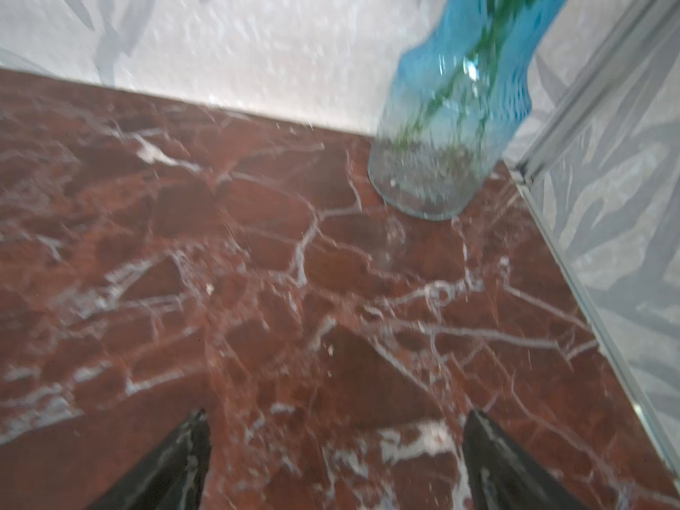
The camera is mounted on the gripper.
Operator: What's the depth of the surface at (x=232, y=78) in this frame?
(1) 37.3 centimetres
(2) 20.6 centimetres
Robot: 1
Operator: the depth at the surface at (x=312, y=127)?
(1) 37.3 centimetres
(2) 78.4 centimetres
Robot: 1
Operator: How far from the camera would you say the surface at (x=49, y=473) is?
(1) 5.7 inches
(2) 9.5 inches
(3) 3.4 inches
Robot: 1
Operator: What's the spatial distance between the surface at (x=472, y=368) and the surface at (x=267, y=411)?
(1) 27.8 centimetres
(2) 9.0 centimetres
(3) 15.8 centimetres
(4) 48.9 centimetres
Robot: 3
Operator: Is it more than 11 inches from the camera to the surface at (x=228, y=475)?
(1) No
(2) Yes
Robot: 1
